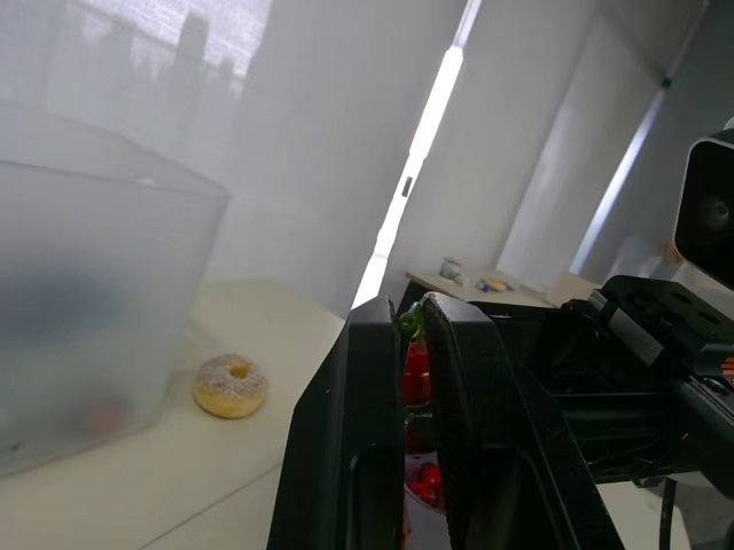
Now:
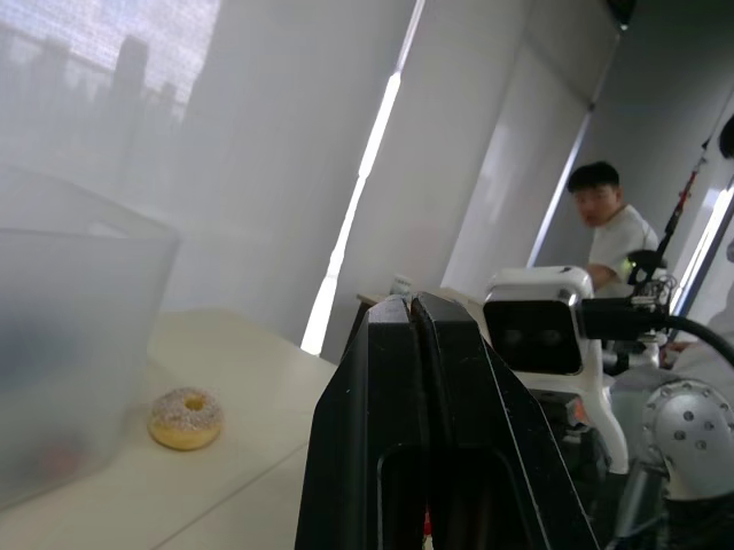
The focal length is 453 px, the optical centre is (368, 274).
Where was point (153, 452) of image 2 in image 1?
[198, 416]
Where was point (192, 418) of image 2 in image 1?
[235, 386]
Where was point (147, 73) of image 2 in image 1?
[207, 49]
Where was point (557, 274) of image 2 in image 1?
moved
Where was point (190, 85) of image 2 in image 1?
[248, 60]
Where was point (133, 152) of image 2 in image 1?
[191, 125]
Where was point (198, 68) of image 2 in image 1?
[257, 44]
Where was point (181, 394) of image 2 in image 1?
[226, 361]
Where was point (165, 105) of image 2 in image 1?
[224, 80]
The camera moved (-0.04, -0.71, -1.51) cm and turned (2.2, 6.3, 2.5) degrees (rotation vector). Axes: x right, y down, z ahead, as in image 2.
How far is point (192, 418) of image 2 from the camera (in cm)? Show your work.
Same point in image 1: (235, 386)
Lens distortion: small
Without the rotation = (235, 386) rotated by (-2.2, -6.3, -2.5) degrees = (183, 417)
Shift in x = 183 - 192 = -9 px, too small to triangulate
Depth ≈ 47.0 cm
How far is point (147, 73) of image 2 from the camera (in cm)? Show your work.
Same point in image 1: (207, 49)
Lens distortion: small
Without the rotation = (207, 49) rotated by (-2.2, -6.3, -2.5) degrees = (142, 69)
Shift in x = 142 - 147 = -5 px, too small to triangulate
Depth ≈ 78.3 cm
